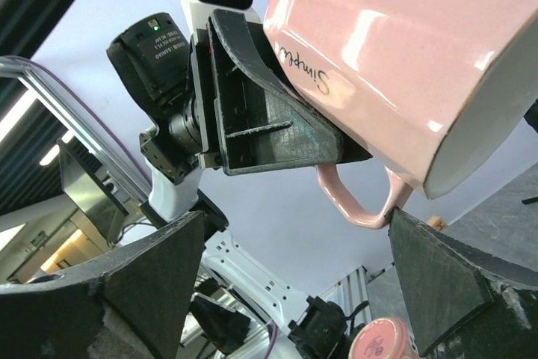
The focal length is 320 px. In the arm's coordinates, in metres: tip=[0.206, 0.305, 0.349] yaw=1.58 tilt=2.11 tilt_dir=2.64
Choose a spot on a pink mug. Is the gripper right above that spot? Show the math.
Pink mug: at (425, 74)
Spot straight below the gripper: below the picture
Gap right in the picture ≈ 0.064 m
Gap up in the picture ≈ -0.054 m (measured in the arm's xy plane; from this camera angle, the point appears above the landing spot)
Picture right, in the arm's axes = (cos(yaw), sin(yaw)) = (cos(1.58), sin(1.58)) = (-0.009, 1.000)
Picture up, in the arm's axes = (-sin(yaw), cos(yaw)) = (-1.000, -0.009)
Move = gap right · picture right + gap up · picture up = 0.064 · (-0.009, 1.000) + (-0.054) · (-1.000, -0.009) = (0.053, 0.064) m
Goal = tip + move = (0.206, 0.305) + (0.053, 0.064) = (0.259, 0.369) m
Length of the move = √(0.053² + 0.064²) = 0.083 m
Lined up (within 0.02 m)? 0.083 ≥ 0.02, so no
